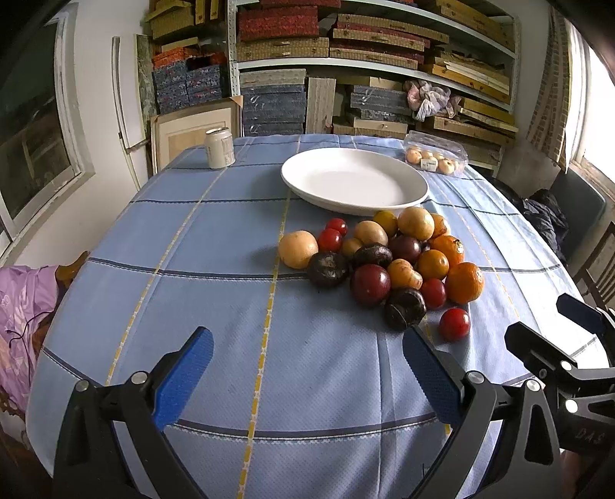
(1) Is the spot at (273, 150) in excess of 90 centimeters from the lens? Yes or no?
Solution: No.
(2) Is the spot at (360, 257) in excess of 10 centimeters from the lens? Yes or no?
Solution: Yes.
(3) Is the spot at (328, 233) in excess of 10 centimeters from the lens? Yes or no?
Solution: Yes.
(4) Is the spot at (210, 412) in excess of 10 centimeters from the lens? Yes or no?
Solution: Yes.
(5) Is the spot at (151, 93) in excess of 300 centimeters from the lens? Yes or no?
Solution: No.
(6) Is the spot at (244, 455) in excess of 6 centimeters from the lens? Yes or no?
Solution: Yes.
